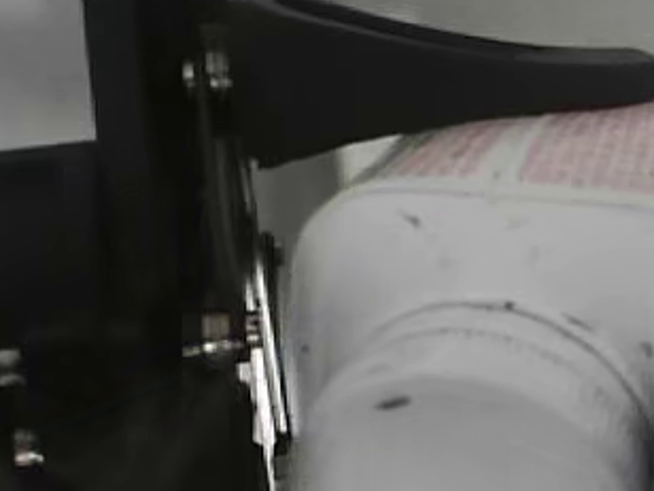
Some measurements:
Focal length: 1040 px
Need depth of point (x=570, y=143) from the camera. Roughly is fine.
About 14 centimetres
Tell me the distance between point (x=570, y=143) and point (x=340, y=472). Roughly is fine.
About 6 centimetres
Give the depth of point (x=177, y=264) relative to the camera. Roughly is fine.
About 16 centimetres
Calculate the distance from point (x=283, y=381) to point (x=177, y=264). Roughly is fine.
About 4 centimetres
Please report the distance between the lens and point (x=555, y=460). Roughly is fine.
About 10 centimetres
